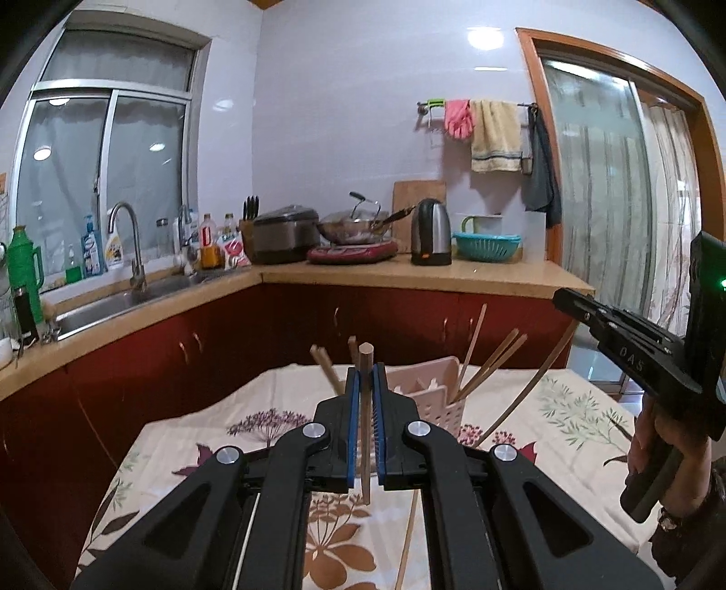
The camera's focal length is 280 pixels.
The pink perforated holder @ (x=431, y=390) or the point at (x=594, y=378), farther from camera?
It would be the point at (x=594, y=378).
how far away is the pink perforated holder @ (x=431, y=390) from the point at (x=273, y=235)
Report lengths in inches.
Close to 38.3 inches.
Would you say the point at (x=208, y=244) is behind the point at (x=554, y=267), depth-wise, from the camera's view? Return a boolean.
true
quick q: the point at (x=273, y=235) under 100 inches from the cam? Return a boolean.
true
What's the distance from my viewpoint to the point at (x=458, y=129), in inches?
About 38.2 inches from the camera.
